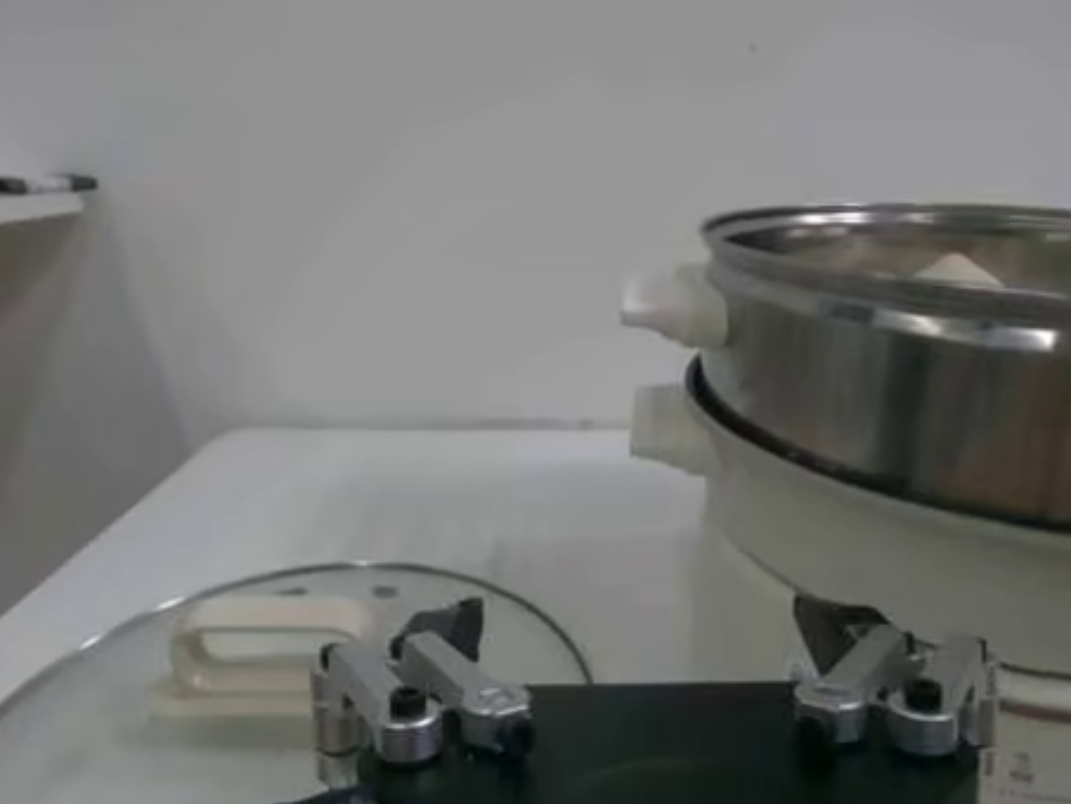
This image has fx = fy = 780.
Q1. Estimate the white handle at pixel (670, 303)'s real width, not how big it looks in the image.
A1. 1.7 inches

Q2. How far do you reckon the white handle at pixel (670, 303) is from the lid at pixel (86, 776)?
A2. 12.8 inches

